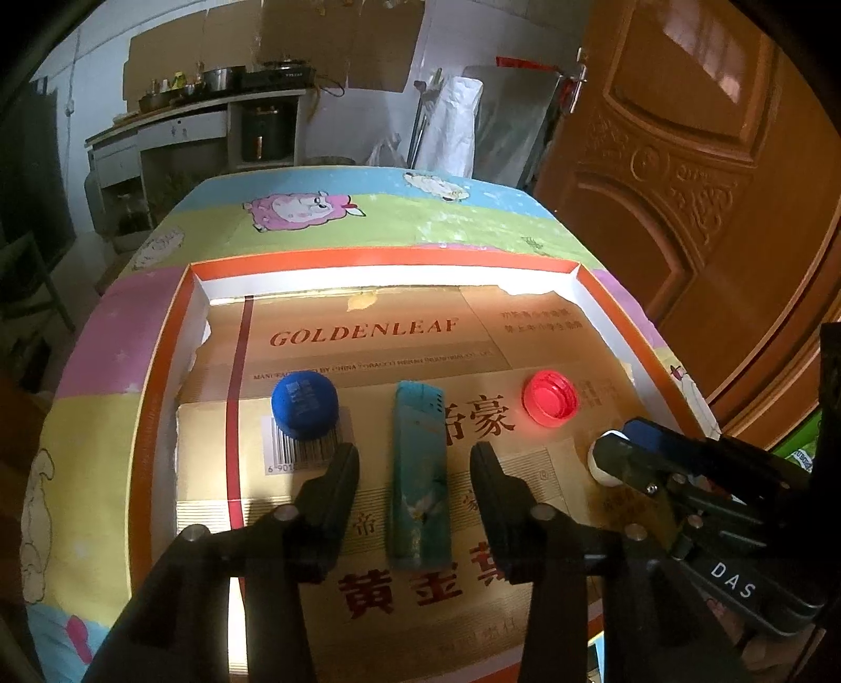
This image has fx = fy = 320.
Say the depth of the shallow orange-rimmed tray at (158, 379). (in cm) The depth is 11.4 cm.
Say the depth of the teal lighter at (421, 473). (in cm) The depth is 12.2 cm.
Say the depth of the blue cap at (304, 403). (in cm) The depth is 12.7 cm.
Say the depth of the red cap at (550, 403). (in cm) The depth is 16.5 cm.
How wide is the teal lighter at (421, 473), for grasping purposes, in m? Close to 0.022 m.
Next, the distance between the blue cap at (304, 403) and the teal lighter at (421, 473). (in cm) ~5.5 cm
